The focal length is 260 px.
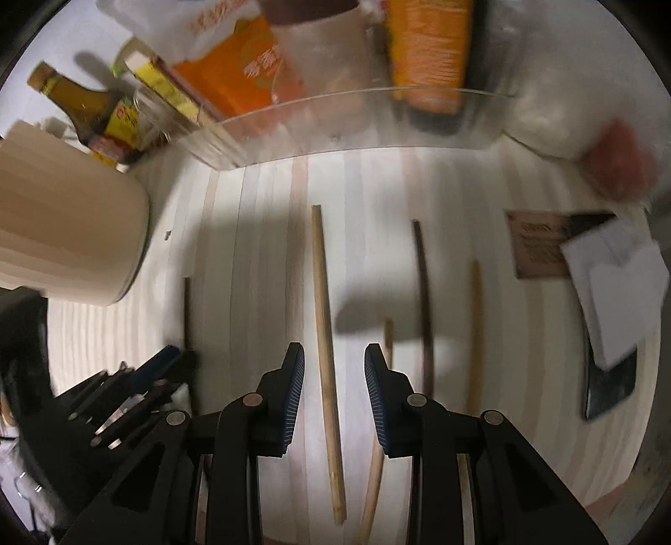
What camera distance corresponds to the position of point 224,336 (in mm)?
172

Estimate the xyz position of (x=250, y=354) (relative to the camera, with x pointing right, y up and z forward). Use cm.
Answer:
(-6.2, -4.8, 16.7)

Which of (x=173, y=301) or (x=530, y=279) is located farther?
(x=173, y=301)

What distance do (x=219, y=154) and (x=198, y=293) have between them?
0.11 meters

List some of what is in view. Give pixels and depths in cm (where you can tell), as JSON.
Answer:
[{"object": "dark chopstick", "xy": [424, 302], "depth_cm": 15.0}, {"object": "clear plastic bin", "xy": [357, 122]}, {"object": "dark phone-like slab", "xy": [608, 390]}, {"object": "held chopstick", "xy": [187, 310], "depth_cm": 18.1}, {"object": "brown card", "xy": [537, 247], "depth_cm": 13.9}, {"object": "light wooden chopstick", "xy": [325, 336], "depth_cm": 15.8}]

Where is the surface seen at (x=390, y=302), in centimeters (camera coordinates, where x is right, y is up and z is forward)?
(3.0, -1.1, 15.4)

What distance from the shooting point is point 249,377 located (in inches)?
6.49

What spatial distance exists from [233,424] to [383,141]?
18.1cm

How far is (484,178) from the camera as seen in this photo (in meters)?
0.15

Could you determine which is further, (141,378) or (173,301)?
(173,301)

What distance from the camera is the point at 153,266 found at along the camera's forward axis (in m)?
0.20

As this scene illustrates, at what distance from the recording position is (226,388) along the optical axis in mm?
167

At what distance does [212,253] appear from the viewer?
182 mm

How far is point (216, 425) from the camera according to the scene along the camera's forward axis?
6.7cm

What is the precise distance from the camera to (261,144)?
0.517 ft

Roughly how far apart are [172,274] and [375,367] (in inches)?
7.42

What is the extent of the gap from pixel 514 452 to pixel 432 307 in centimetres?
10.7
